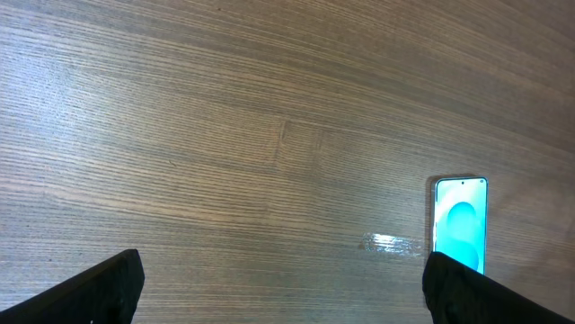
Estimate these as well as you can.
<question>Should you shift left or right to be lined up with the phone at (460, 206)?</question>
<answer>right</answer>
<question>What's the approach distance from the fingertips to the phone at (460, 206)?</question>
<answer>7.3 in</answer>
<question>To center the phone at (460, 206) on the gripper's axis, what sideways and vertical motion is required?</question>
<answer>7.3 in to the right and 4.1 in down</answer>
